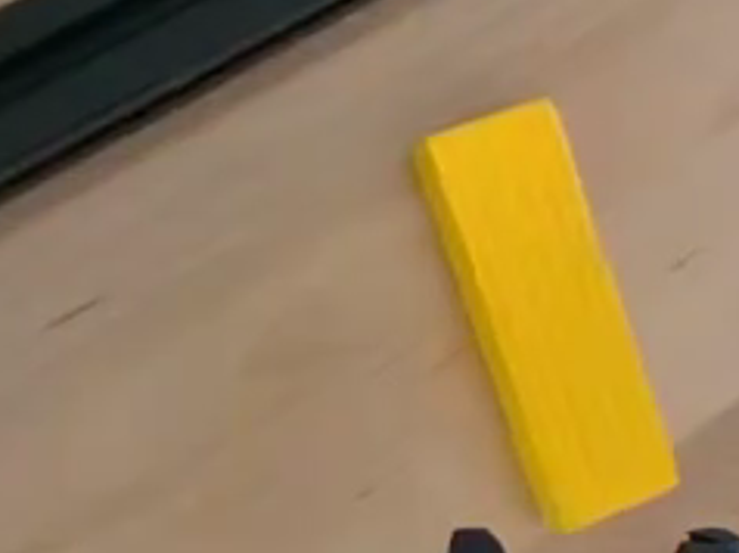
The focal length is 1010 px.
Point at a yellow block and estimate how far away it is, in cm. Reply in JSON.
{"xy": [544, 306], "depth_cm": 17.4}
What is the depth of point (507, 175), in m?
0.172
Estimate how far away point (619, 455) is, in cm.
17.9
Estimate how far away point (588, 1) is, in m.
0.187
